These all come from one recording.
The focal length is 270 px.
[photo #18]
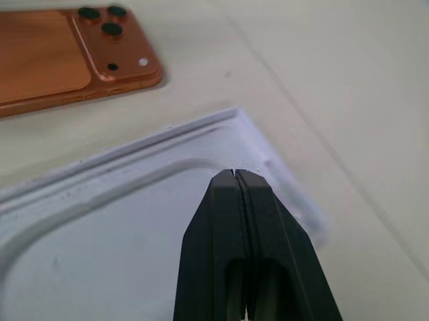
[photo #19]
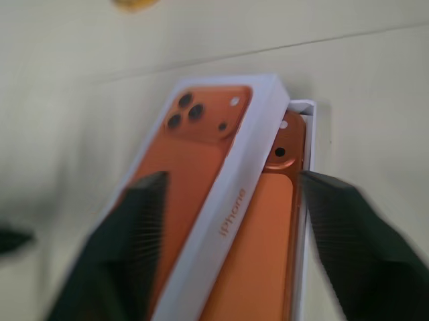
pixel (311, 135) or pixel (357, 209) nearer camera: pixel (357, 209)
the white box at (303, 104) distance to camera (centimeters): 18.9
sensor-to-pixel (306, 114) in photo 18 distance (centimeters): 24.3
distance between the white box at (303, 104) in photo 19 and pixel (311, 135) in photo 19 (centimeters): 2.4
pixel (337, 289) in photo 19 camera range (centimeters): 7.5
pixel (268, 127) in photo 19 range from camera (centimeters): 17.2
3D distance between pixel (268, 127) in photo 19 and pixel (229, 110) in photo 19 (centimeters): 2.8
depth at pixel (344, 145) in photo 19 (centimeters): 18.0
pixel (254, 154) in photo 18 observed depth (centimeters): 19.9
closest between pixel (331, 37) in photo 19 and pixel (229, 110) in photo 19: pixel (229, 110) in photo 19
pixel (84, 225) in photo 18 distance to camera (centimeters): 14.4
